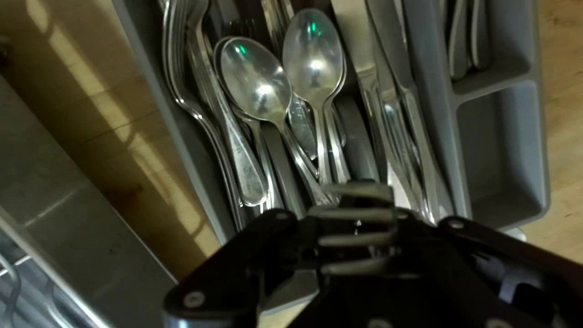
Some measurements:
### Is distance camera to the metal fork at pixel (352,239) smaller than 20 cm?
Yes

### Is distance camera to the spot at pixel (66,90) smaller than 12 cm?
No

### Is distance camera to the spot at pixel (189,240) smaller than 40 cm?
Yes

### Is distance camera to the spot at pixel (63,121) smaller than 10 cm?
No

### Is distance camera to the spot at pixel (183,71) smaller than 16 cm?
No

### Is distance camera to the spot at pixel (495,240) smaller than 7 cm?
No

